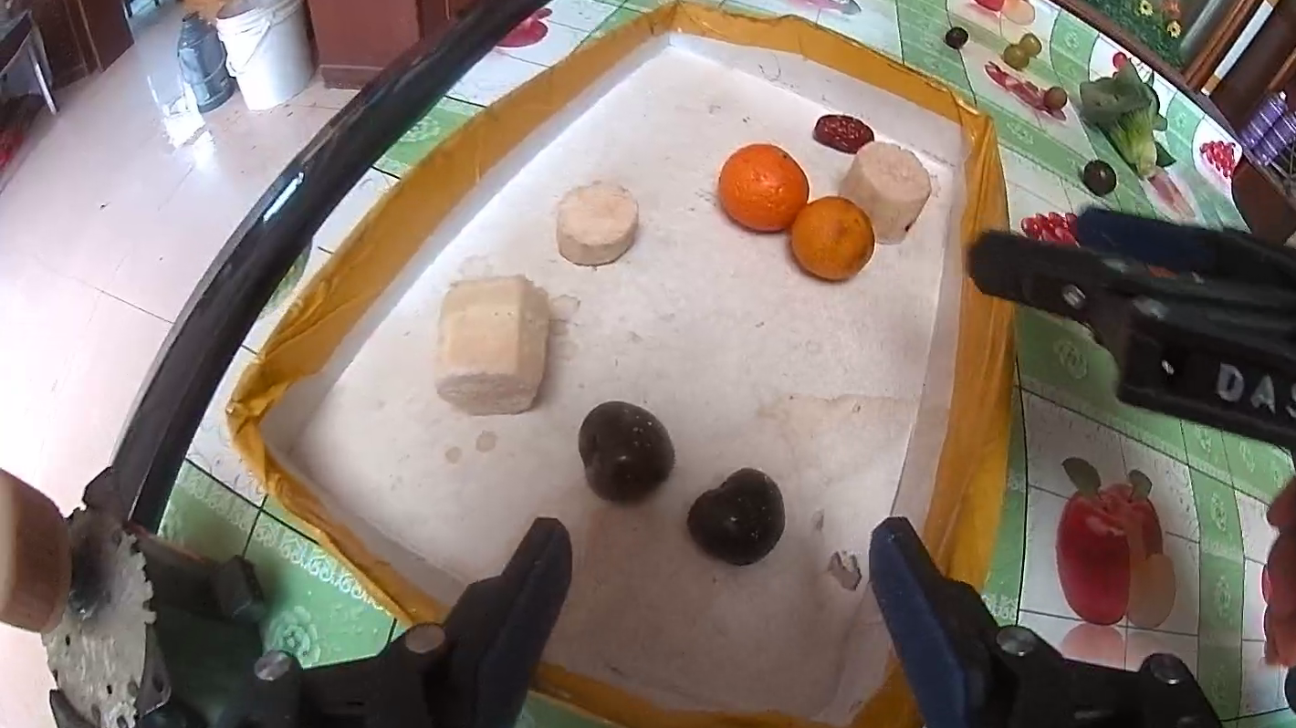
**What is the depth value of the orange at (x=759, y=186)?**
0.200 m

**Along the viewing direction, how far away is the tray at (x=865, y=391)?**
0.193 m

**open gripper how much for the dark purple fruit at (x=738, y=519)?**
0.025 m

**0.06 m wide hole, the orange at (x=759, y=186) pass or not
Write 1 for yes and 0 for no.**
1

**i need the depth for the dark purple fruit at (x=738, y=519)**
0.140 m

